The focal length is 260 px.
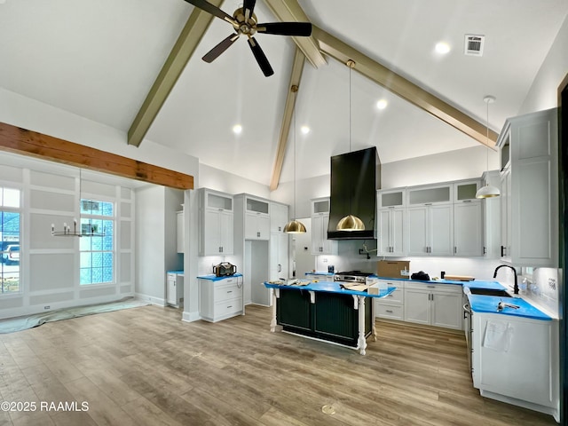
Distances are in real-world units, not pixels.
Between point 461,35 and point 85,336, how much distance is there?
23.2 ft

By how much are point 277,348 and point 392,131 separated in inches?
184

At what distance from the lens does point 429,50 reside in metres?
3.31

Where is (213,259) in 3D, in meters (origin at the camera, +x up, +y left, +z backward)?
(-1.09, 1.65, -6.12)

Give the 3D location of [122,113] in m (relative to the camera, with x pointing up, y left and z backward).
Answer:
(1.64, 2.64, -4.29)

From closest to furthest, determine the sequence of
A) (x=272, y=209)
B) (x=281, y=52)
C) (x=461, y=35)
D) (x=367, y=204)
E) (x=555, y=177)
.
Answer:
1. (x=555, y=177)
2. (x=461, y=35)
3. (x=281, y=52)
4. (x=367, y=204)
5. (x=272, y=209)

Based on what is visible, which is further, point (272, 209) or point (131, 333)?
point (272, 209)

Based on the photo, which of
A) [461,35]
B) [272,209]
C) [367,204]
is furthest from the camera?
[272,209]

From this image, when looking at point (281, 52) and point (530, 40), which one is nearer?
point (530, 40)

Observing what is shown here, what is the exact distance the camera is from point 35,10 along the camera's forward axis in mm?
2848

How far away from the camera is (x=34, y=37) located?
3041mm

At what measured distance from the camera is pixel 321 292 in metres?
4.17

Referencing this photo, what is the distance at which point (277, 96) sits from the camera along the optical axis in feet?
17.6

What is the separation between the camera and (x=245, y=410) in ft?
8.32

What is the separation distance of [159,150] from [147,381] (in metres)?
3.90

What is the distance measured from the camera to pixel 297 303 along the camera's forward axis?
4504 millimetres

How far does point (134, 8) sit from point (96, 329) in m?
5.33

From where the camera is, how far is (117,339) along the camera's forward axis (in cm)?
447

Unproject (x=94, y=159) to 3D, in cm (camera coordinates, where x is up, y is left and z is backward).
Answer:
(85, 299, -414)

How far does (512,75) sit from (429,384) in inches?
152

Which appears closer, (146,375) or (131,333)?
(146,375)

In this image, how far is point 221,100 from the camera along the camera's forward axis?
4.92 metres

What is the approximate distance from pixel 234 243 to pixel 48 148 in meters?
3.80
